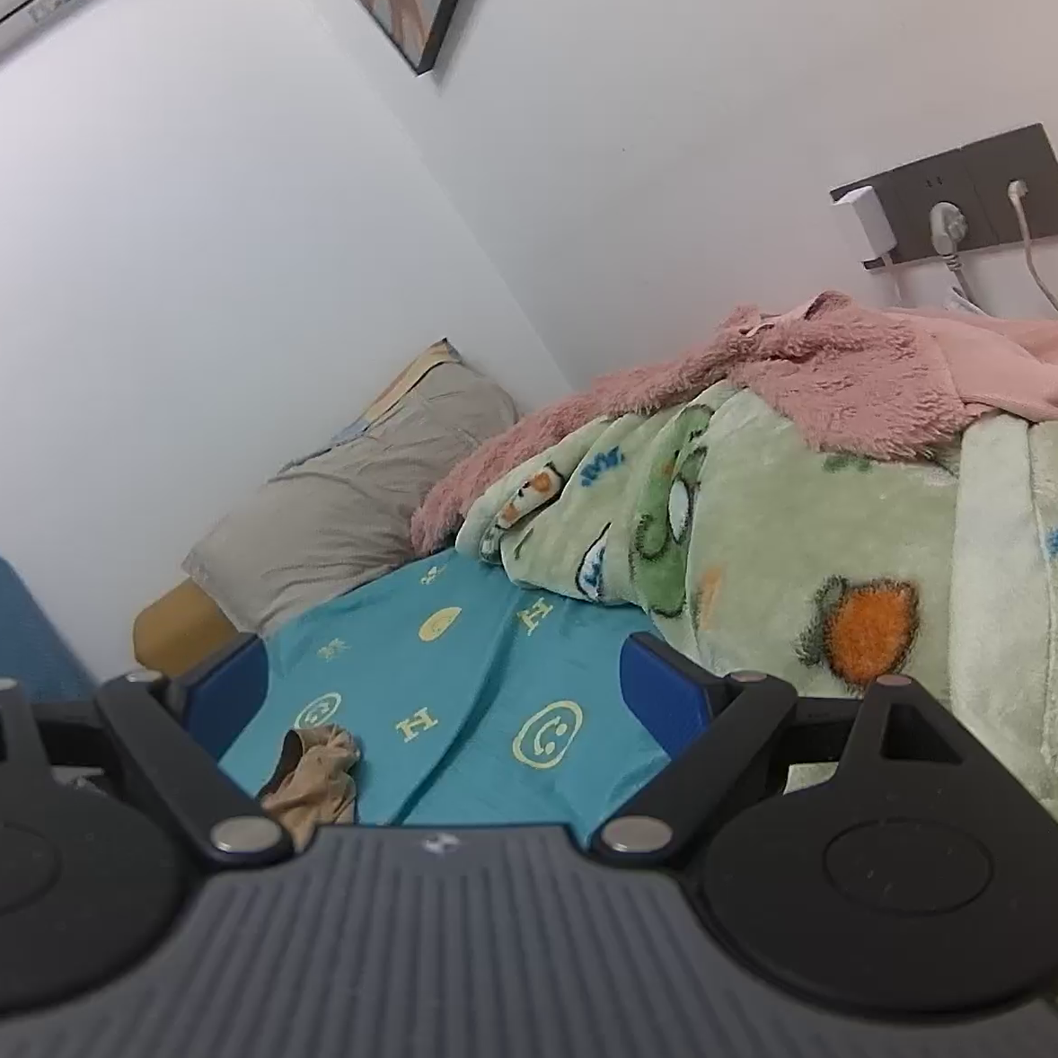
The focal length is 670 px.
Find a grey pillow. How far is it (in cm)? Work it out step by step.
Position in the image: (321, 529)
Edges: (218, 603), (512, 401)
Span in the image = √((512 − 218)² + (603 − 401)²) = 357 px
Actual span ≈ 67.1 cm
Distance from the camera = focal length × actual span ÷ span in the image = 670 × 67.1 ÷ 357 = 125.9 cm
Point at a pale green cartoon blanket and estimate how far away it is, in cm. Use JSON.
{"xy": [989, 569], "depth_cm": 18.1}
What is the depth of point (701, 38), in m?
0.520
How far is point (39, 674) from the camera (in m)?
1.275
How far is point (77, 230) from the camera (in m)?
1.234
